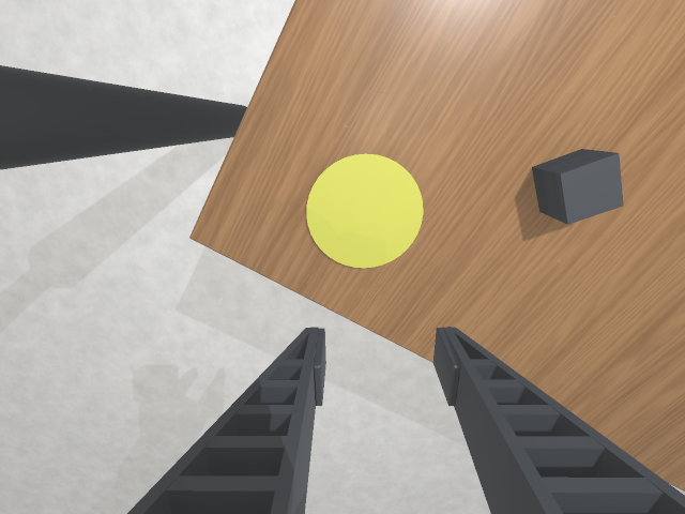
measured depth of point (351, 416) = 152 centimeters
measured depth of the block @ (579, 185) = 25 centimeters
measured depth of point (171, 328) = 136 centimeters
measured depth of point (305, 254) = 31 centimeters
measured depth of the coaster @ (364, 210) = 30 centimeters
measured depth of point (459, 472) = 166 centimeters
